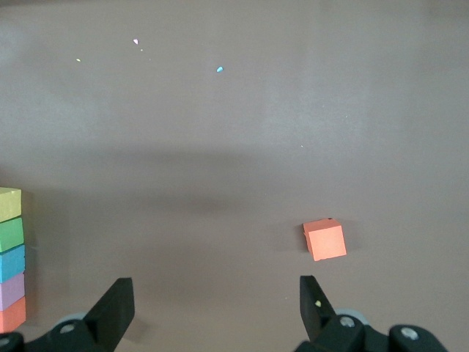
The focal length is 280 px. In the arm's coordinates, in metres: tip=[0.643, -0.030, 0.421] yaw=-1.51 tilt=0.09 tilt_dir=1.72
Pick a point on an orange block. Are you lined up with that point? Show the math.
Orange block: pixel (325, 239)
Spot straight below the gripper: (247, 180)
Gap right in the image ≈ 0.145 m
Gap up in the image ≈ -0.104 m
Image right, in the arm's axes = (cos(yaw), sin(yaw)) = (cos(-1.51), sin(-1.51)) = (0.061, -0.998)
Image up, in the arm's axes = (-sin(yaw), cos(yaw)) = (0.998, 0.061)
Move = gap right × image right + gap up × image up = 0.145 × (0.061, -0.998) + (-0.104) × (0.998, 0.061) = (-0.095, -0.151) m
New position = tip + move = (0.643, -0.030) + (-0.095, -0.151) = (0.548, -0.181) m
Length of the move = √((-0.095)² + (-0.151)²) = 0.178 m
Lined up (within 0.02 m)? 0.178 ≥ 0.02, so no
